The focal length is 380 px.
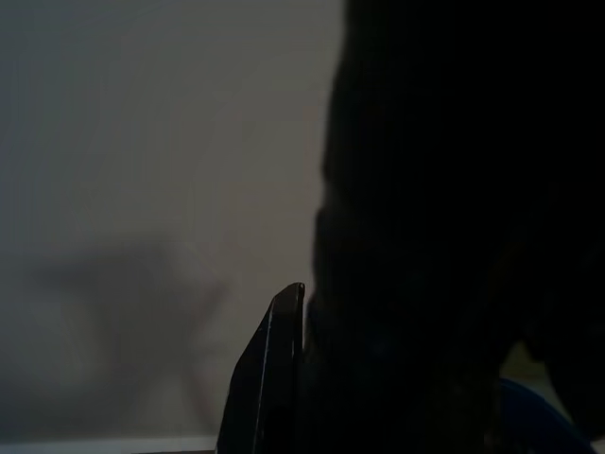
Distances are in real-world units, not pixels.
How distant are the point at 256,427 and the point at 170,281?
26.8cm

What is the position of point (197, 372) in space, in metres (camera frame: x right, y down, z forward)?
(-0.113, 0.165, 0.419)

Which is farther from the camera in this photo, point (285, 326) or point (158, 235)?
point (158, 235)

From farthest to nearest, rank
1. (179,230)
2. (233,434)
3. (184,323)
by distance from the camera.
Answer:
(184,323)
(179,230)
(233,434)

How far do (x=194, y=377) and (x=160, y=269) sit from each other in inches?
7.10

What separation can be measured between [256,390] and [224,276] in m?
0.25

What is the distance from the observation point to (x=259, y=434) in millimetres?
72

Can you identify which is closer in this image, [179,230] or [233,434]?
[233,434]

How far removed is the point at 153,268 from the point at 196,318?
0.07m

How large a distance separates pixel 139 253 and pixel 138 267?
0.01 metres

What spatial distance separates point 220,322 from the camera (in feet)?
1.18

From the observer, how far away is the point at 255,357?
0.08 meters

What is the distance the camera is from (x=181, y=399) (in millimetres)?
456

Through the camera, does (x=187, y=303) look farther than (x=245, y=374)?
Yes

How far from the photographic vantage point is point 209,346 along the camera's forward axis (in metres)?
0.39

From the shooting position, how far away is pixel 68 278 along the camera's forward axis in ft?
1.00

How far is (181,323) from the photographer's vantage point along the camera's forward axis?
0.36 meters

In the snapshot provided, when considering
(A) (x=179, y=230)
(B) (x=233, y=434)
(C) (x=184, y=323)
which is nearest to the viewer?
(B) (x=233, y=434)

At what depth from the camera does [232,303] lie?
0.34 meters

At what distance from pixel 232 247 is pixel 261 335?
21.3cm

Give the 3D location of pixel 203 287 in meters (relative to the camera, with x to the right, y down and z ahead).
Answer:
(-0.082, 0.056, 0.327)

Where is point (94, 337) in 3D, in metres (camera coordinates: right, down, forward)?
(-0.195, 0.109, 0.361)

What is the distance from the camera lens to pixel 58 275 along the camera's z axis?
301mm
